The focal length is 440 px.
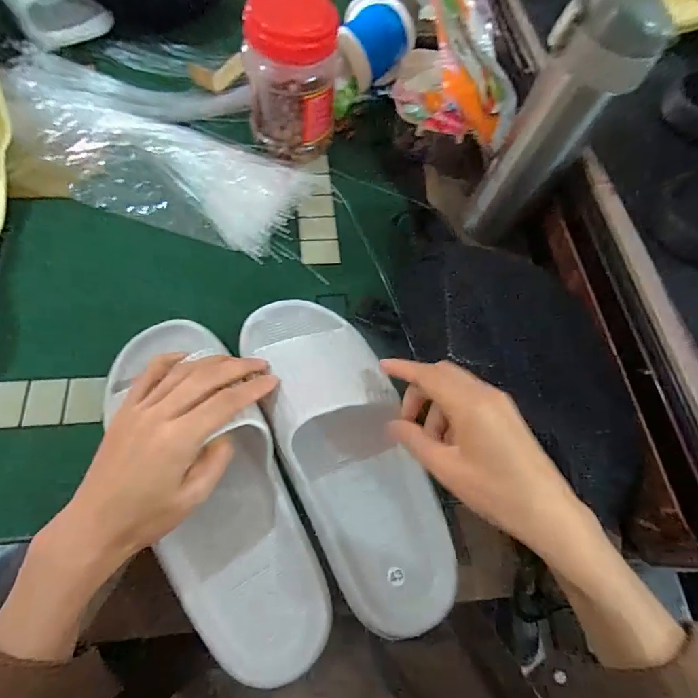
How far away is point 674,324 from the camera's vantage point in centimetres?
33.3

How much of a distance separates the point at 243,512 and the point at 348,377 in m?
0.126

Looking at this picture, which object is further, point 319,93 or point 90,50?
point 90,50

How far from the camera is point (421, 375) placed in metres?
0.311

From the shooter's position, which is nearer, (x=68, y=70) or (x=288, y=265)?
(x=288, y=265)

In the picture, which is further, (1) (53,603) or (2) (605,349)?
(2) (605,349)

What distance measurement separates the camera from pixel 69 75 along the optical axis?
1.692ft

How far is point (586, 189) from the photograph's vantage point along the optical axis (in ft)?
1.328

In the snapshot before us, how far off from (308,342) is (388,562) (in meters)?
0.176

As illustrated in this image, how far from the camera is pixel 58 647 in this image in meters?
0.241

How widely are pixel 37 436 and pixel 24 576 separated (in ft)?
0.415

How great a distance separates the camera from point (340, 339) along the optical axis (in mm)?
364

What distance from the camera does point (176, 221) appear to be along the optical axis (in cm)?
43.7

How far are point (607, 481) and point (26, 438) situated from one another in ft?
1.567

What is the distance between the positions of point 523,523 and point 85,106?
58.6cm

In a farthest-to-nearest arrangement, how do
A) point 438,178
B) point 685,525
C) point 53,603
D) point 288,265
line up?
point 438,178
point 288,265
point 685,525
point 53,603

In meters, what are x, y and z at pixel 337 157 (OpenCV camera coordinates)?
(-0.014, -0.232, 0.536)

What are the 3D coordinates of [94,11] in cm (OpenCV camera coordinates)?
(-32.5, -43.1, 55.3)

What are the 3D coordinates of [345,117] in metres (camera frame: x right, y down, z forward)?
(-0.005, -0.269, 0.516)

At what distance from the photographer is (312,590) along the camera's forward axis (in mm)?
310

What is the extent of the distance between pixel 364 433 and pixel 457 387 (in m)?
0.102

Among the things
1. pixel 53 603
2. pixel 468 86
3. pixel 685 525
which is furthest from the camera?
pixel 468 86

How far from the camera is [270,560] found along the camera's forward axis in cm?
31.5
